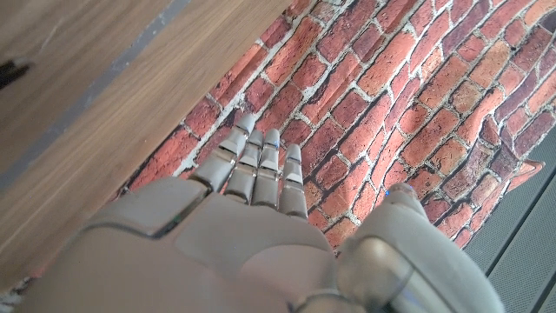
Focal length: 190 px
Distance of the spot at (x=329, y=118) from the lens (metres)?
Around 0.509 metres.
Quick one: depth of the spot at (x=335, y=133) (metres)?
About 0.510 metres.
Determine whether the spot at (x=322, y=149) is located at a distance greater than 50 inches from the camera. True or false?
false
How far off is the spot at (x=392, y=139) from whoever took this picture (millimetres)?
About 588 millimetres.
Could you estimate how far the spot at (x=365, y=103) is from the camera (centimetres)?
I'd estimate 50.3 centimetres.
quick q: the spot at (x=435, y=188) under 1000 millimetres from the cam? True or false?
true
